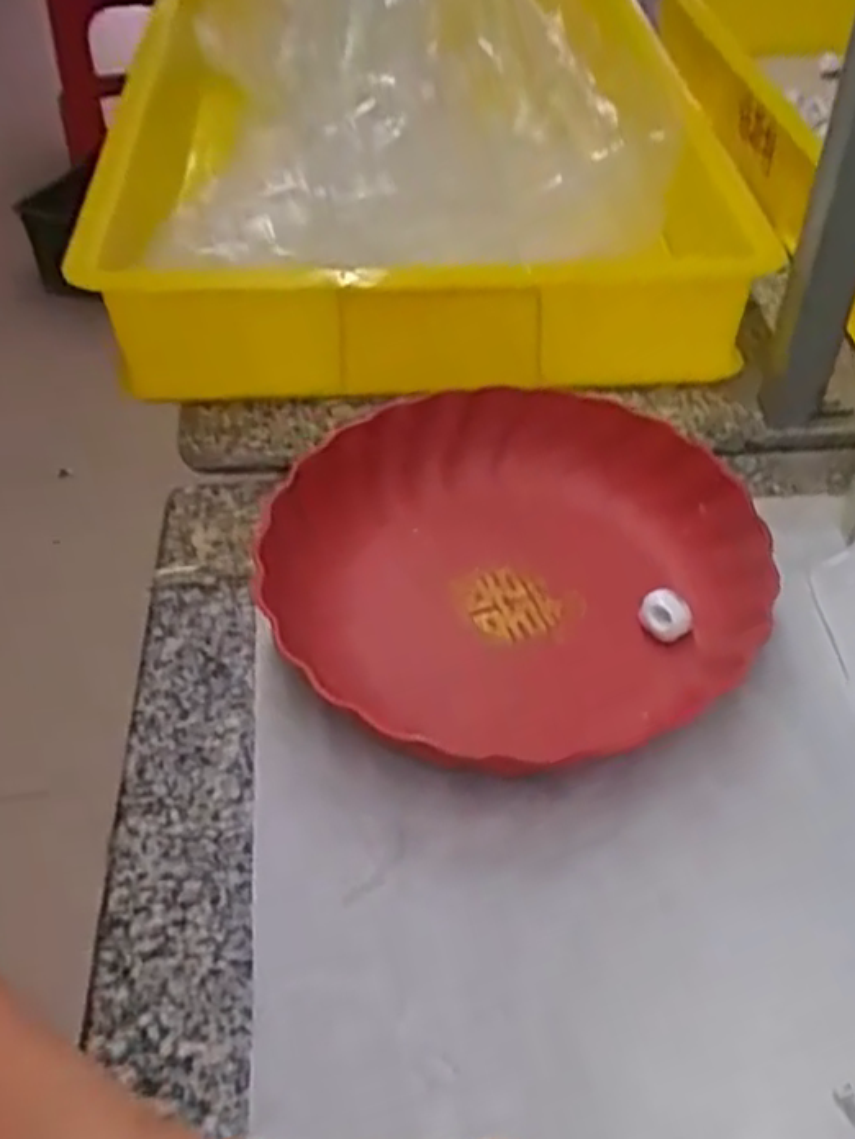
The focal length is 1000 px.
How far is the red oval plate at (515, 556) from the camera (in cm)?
51.3
